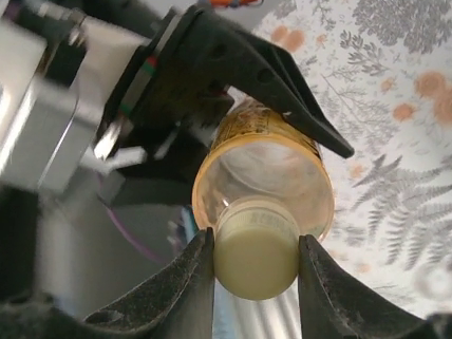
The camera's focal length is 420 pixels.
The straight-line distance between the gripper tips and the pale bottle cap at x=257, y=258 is 34 millimetres.
